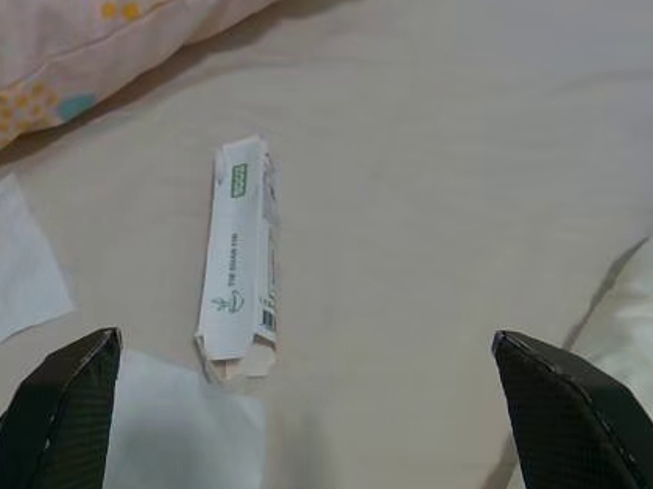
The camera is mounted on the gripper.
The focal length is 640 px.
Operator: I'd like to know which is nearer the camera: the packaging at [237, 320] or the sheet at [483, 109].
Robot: the packaging
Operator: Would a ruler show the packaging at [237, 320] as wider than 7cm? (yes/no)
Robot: no
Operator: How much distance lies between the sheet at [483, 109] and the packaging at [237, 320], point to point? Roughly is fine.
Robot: My estimate is 26cm.
